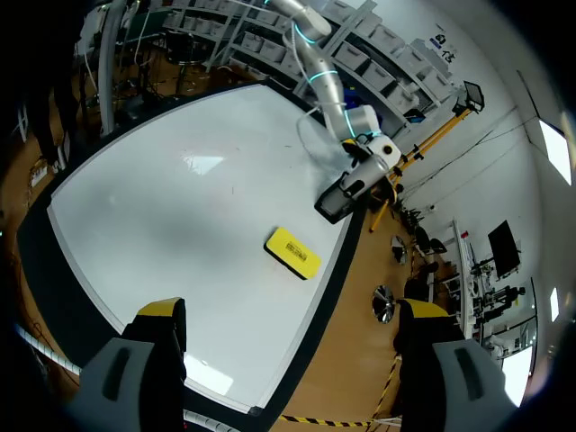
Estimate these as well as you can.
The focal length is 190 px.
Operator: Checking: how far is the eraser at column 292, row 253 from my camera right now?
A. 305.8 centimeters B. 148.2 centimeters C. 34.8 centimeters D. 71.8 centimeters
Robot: C.
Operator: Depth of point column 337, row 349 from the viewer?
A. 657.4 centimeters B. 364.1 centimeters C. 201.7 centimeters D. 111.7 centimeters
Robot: D.
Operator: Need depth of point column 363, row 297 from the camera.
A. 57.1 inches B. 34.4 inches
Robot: A.
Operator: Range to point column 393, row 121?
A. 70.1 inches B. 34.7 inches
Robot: A.
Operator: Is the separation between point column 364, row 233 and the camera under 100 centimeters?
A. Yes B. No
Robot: B.
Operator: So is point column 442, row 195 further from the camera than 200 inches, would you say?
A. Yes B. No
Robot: B.
